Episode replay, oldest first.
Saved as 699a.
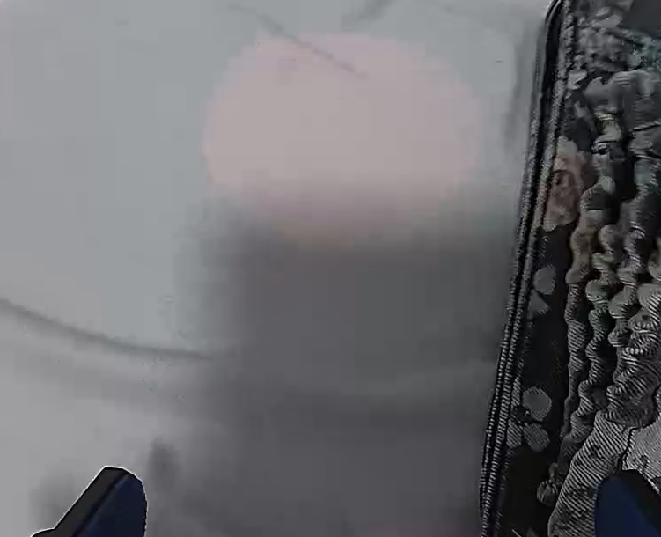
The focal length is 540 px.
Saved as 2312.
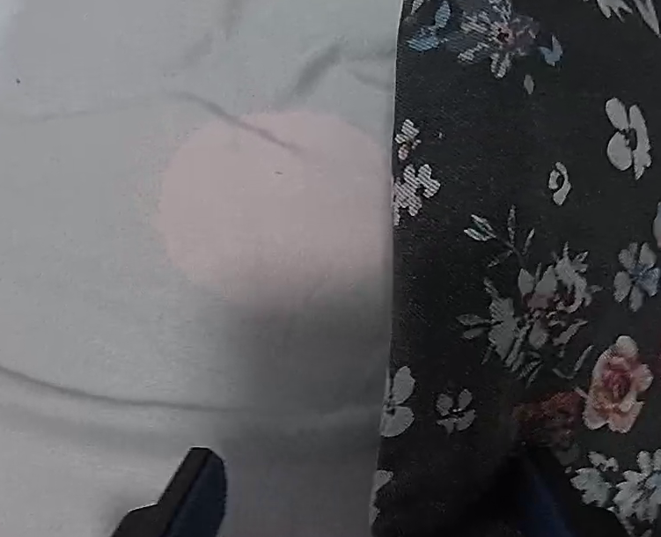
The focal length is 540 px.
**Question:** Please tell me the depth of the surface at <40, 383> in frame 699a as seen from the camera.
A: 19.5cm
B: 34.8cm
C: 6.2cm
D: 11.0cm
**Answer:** A

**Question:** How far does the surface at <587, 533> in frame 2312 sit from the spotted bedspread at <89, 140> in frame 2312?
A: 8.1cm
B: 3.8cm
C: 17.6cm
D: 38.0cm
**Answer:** C

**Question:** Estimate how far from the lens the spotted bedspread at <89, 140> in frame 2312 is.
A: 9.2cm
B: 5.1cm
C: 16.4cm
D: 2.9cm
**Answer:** C

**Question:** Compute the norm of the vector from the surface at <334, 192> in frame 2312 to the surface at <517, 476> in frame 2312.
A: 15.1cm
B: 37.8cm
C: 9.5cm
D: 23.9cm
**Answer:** C

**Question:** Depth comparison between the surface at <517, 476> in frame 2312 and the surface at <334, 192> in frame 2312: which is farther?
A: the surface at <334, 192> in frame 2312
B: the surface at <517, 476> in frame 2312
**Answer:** A

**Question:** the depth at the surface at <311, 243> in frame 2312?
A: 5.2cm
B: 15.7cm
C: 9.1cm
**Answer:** B

